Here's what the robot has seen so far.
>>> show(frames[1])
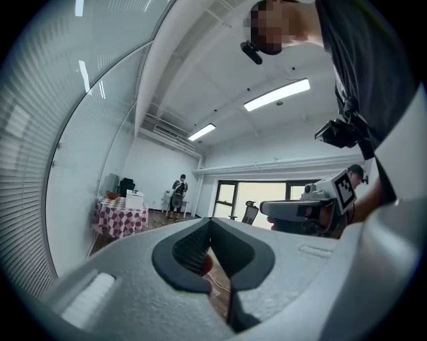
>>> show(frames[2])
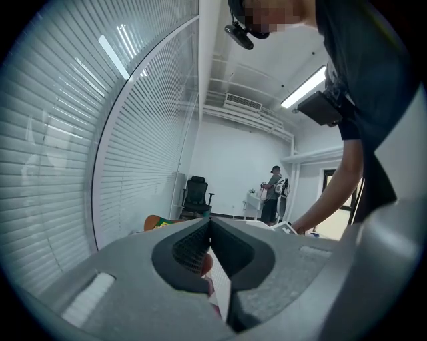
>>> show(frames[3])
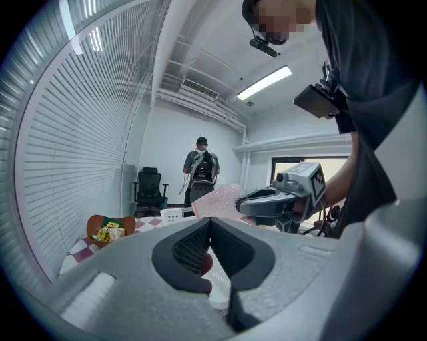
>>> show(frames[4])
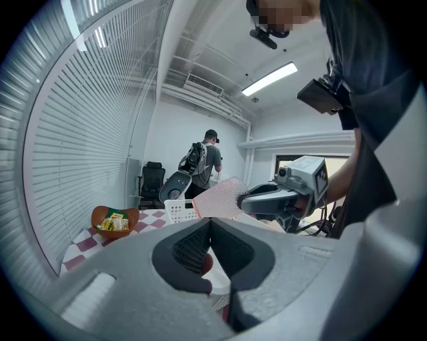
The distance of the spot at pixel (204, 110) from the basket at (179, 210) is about 3.17 metres.
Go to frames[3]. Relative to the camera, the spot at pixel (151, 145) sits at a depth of 2.22 metres.
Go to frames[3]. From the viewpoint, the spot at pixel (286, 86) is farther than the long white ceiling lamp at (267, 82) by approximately 0.38 metres.
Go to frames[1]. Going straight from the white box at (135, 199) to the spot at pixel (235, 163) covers 3.10 metres.
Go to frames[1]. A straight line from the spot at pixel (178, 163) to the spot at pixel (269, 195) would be 3.76 metres long.
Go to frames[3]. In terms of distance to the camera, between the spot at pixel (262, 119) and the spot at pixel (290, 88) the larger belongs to the spot at pixel (262, 119).
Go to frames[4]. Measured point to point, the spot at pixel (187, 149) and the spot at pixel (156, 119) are 1.11 metres apart.
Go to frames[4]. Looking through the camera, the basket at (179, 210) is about 0.38 metres away.
